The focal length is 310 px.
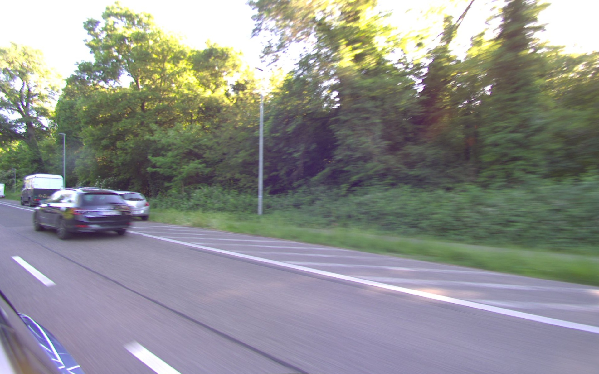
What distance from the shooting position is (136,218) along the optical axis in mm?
8474

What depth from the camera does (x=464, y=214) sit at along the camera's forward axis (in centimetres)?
1185

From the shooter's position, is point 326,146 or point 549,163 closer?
point 549,163

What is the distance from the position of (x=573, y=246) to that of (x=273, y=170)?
18522mm

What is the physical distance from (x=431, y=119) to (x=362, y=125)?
11.1m

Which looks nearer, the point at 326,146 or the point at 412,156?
the point at 412,156

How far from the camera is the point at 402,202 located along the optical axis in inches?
574

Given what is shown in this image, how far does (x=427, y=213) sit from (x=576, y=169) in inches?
291

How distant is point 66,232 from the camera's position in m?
8.79

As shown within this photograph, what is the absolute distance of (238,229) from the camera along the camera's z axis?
12708 mm

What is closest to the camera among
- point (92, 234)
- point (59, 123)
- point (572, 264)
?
point (572, 264)

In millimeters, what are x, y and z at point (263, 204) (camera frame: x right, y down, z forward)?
(-1838, 1083, 18150)

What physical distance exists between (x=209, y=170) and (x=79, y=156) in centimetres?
2567

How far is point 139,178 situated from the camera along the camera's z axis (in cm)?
3173

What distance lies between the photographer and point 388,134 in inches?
773

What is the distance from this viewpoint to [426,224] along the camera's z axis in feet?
39.7

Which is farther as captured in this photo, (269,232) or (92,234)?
(269,232)

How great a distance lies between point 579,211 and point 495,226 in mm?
2531

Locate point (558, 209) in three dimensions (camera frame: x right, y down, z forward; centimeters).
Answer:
(835, 72, 986)

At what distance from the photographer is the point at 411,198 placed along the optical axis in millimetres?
13485

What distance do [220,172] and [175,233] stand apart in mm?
14679

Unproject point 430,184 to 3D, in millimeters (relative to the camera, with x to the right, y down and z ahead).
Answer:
(7094, -58, 16315)

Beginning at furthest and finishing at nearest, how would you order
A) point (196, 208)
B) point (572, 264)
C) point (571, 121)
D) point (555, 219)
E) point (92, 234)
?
point (196, 208)
point (571, 121)
point (555, 219)
point (92, 234)
point (572, 264)
